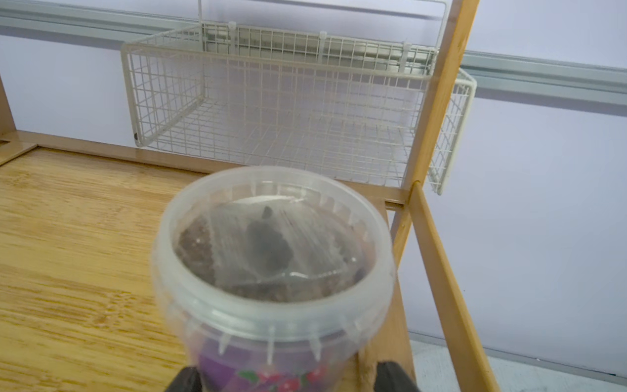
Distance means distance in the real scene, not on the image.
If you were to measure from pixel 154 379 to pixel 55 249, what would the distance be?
0.318ft

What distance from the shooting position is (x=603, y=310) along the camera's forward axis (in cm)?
51.3

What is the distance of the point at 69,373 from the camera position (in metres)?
0.12

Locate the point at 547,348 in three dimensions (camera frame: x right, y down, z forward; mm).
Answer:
(365, 224, 557)

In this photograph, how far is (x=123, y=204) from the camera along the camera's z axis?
20.6 centimetres

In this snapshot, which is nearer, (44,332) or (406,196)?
(44,332)

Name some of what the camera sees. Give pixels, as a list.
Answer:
- white wire basket (290, 108)
- seed container (270, 273)

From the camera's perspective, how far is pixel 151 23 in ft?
1.25

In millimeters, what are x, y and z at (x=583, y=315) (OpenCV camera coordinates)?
(391, 162, 520)

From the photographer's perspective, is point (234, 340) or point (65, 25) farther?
point (65, 25)

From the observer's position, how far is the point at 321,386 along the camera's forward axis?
0.303 feet

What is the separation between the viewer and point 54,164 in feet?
0.78

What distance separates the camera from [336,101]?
1.328 ft

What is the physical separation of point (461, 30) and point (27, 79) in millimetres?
570

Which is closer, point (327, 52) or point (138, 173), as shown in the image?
point (138, 173)

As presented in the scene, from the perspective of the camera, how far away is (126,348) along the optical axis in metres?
0.13

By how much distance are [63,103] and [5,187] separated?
1.093ft

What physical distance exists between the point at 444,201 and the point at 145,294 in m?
0.41
